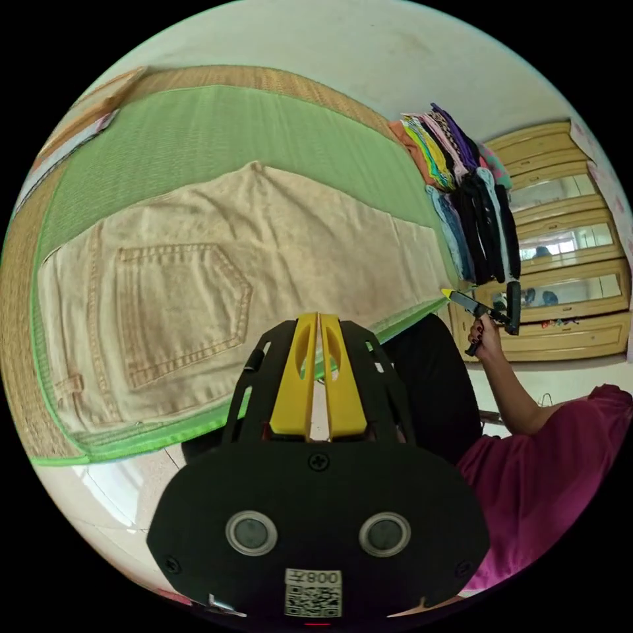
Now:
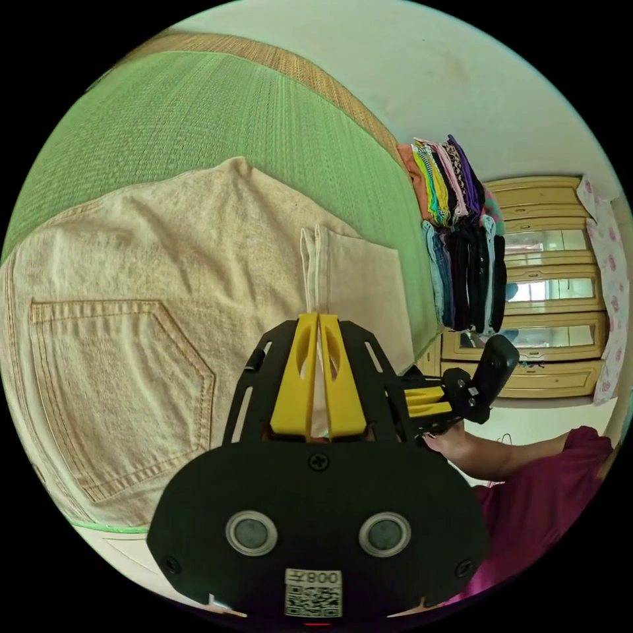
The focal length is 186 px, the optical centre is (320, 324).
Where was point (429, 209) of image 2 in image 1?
[431, 174]
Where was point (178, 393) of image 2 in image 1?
[226, 297]
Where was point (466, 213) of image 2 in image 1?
[466, 171]
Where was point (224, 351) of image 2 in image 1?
[258, 273]
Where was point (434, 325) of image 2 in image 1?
[455, 281]
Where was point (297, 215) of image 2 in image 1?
[300, 189]
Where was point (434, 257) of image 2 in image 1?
[443, 217]
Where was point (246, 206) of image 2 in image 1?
[265, 187]
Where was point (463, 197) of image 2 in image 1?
[459, 157]
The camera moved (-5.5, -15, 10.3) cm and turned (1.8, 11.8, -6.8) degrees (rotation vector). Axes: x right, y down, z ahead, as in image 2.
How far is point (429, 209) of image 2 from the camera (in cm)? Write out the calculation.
Same point in image 1: (431, 174)
Lens distortion: too large to triangulate
Depth by eye: about 102.1 cm
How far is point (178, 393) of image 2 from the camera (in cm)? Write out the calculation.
Same point in image 1: (226, 297)
Lens distortion: too large to triangulate
Depth by eye: about 17.9 cm
